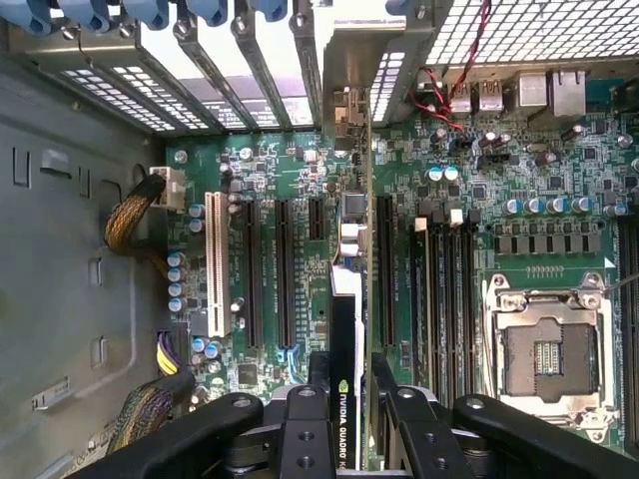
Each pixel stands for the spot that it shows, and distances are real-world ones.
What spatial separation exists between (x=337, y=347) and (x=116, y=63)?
0.134m

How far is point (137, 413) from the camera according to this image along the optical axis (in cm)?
16.8

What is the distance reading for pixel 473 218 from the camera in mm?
217

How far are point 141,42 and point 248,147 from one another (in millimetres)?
107

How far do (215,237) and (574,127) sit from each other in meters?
0.217

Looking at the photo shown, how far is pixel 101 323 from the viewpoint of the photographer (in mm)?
190

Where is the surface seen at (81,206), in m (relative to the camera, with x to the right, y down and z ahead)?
(-0.109, -0.017, 0.178)

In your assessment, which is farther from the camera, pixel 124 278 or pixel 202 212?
pixel 202 212

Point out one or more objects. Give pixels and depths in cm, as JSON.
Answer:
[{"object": "motherboard", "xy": [469, 200], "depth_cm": 23.6}]

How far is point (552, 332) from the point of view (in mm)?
233

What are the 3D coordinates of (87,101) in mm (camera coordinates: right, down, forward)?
(-108, -66, 182)

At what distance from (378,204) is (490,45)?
96mm

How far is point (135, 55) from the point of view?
14.2 centimetres

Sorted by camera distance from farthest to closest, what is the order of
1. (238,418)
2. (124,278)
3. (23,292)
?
(124,278) > (23,292) > (238,418)

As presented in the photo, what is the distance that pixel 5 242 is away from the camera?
13.7 centimetres

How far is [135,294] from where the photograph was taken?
0.722ft

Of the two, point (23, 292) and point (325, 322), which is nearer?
point (23, 292)

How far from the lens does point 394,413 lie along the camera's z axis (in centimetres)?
10.3
